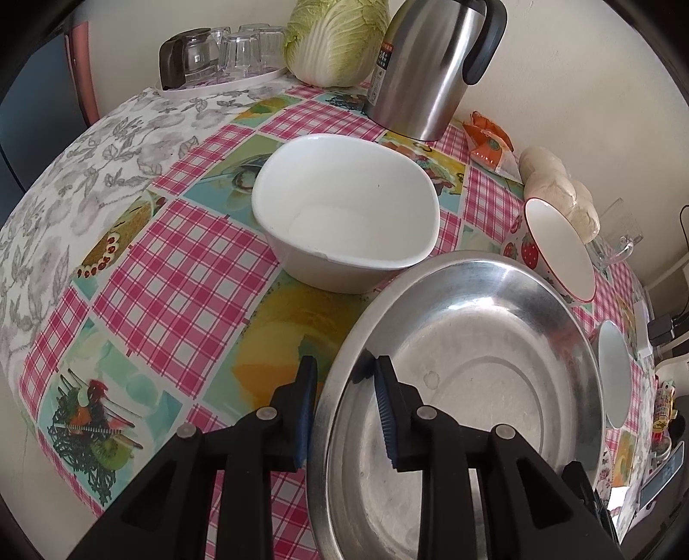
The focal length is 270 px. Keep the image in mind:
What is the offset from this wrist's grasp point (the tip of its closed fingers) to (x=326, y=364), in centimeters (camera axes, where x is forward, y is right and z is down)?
(3.2, -1.0, 0.8)

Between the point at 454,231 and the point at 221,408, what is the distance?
24.3 centimetres

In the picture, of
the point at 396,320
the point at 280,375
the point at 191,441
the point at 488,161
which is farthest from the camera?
the point at 488,161

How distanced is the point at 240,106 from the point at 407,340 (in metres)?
0.36

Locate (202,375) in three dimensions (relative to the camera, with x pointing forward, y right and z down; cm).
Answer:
(14.2, -8.8, 4.9)

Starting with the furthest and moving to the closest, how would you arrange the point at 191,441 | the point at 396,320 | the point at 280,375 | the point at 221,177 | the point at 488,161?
the point at 488,161
the point at 221,177
the point at 280,375
the point at 396,320
the point at 191,441

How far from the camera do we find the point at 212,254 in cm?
17.8

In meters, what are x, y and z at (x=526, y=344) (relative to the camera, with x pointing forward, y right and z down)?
(0.163, 0.138, 0.036)

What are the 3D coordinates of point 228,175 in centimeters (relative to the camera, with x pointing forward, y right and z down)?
(21.4, -10.8, -11.4)

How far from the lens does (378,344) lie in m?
0.12

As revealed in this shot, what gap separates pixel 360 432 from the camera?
0.12 meters

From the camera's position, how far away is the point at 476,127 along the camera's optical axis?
0.993 feet

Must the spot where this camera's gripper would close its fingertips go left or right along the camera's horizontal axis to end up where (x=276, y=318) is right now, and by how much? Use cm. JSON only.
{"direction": "left", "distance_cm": 4.3}

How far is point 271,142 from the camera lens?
0.24 m

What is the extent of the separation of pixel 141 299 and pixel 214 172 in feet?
0.45

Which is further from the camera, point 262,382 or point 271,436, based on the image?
point 262,382

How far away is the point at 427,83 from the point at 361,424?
1.159 ft

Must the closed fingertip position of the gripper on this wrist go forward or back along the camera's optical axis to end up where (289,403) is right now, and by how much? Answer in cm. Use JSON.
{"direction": "back", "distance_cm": 4.4}

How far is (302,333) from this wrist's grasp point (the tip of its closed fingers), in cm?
4.7

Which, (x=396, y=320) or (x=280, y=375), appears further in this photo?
(x=280, y=375)

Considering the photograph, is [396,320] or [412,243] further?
[412,243]

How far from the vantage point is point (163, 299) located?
6.15 inches

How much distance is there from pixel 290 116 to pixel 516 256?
0.30 m

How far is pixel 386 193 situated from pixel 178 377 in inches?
7.69

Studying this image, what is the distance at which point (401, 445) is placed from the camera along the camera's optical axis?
69 mm

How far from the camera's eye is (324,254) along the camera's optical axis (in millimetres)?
121

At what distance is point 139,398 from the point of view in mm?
125
